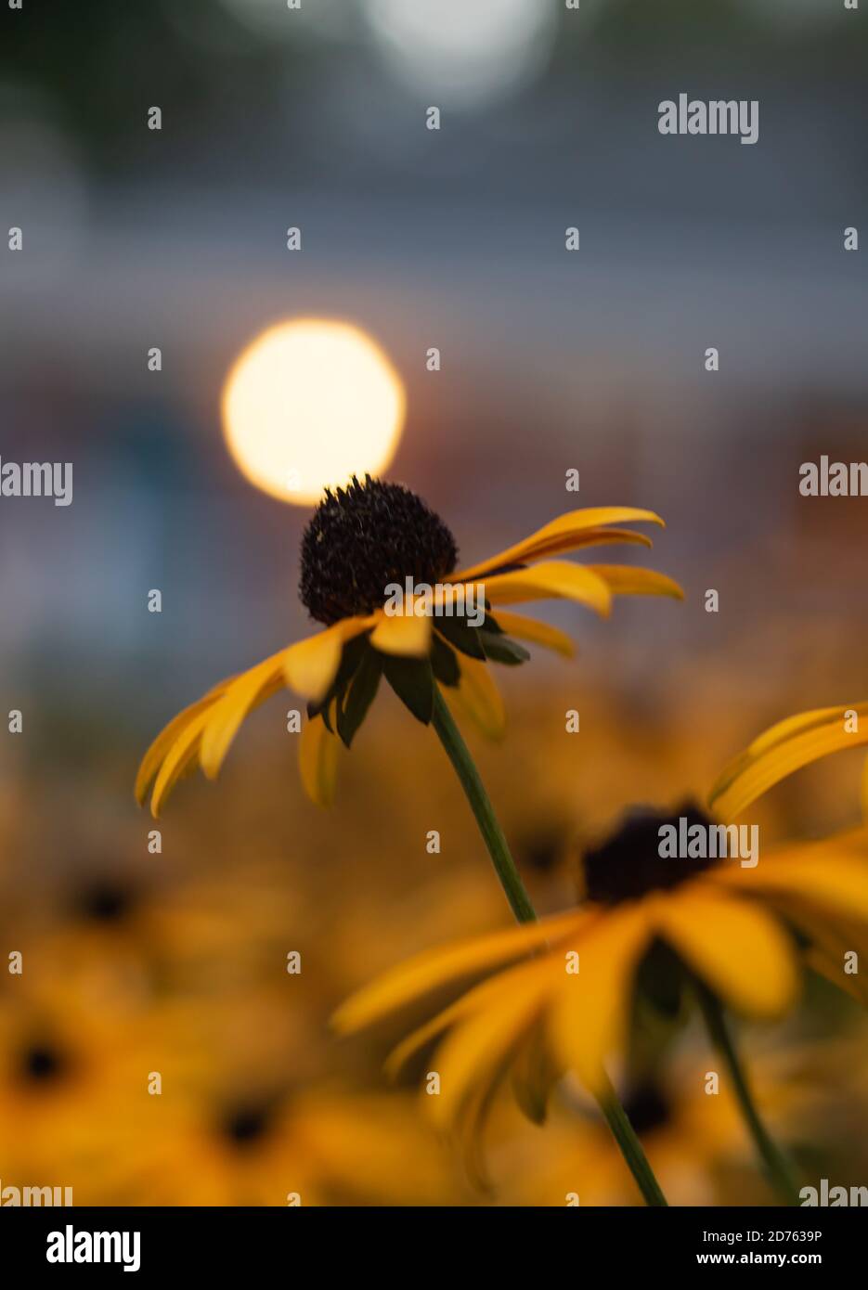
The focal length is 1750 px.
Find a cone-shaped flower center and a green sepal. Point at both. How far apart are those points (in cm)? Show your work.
Cone-shaped flower center: pixel (370, 548), depth ≈ 23.0 cm
Green sepal: pixel (358, 695), depth ≈ 21.1 cm
Gap in the image plane ≈ 1.9 cm
Depth gap = 23.0 - 21.1 = 1.9 cm
Distance = √(gap in the image plane² + depth gap²) = √(1.9² + 1.9²) = 2.7 cm
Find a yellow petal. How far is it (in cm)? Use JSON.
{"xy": [447, 969], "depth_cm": 17.5}
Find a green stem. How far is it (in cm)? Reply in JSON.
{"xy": [529, 913], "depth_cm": 17.7}
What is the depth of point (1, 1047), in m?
0.333
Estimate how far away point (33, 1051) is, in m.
0.336
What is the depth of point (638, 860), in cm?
19.4
